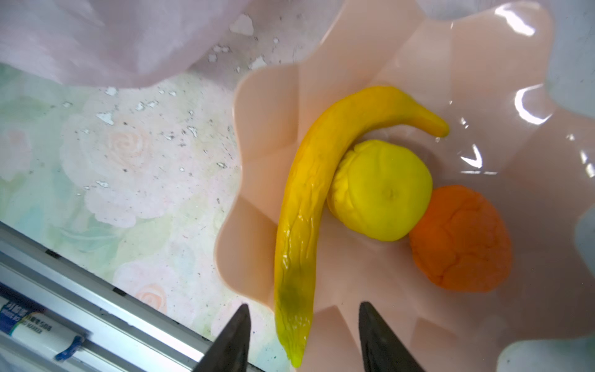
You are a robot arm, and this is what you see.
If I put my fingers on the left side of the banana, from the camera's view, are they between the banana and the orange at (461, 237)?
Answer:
no
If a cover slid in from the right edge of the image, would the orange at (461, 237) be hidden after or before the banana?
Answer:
before
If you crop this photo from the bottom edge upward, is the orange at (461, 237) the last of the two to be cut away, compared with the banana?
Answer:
no
